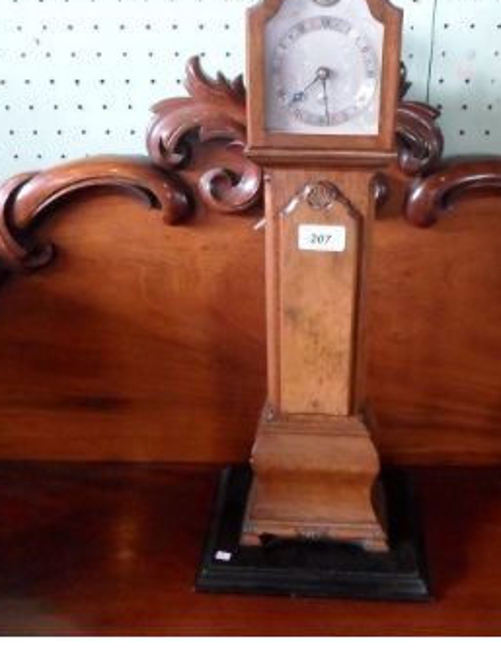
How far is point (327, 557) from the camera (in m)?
0.926
